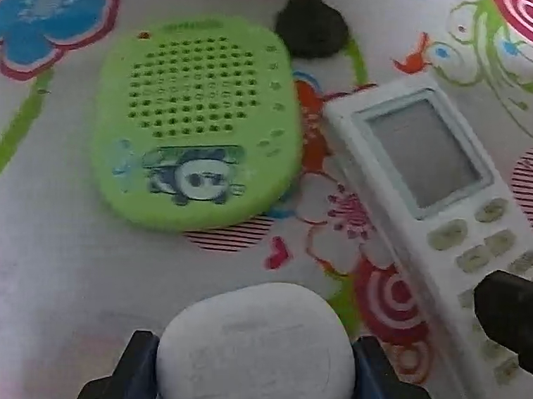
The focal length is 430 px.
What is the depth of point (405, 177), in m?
0.126
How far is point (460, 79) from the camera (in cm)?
16.3
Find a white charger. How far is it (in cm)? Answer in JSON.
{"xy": [256, 372], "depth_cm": 10.3}
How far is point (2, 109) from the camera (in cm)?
15.8
